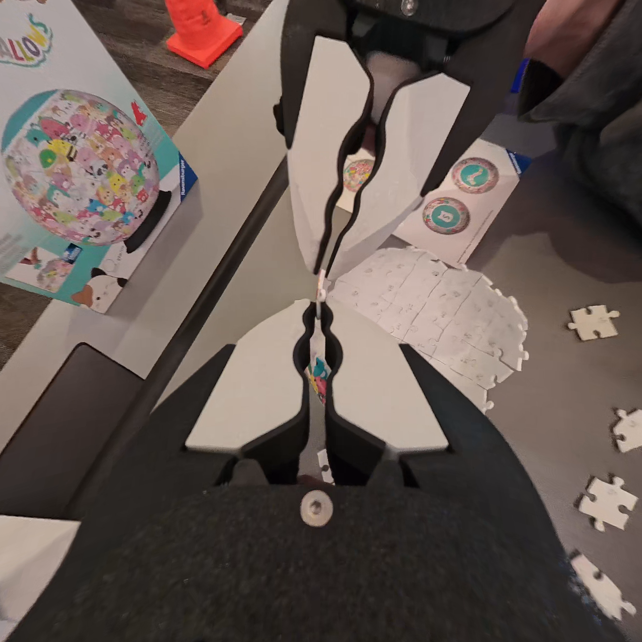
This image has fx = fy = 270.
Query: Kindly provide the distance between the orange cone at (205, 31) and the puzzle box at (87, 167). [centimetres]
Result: ~171.4 centimetres
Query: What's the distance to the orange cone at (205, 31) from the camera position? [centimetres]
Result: The depth is 130.7 centimetres.
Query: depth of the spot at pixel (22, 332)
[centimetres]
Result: Depth: 108.9 centimetres.
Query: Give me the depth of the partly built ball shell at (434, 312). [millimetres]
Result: Close to 205 millimetres.
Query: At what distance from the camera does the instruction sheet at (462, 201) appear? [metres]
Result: 0.276 metres.
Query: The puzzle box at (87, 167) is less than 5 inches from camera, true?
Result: no
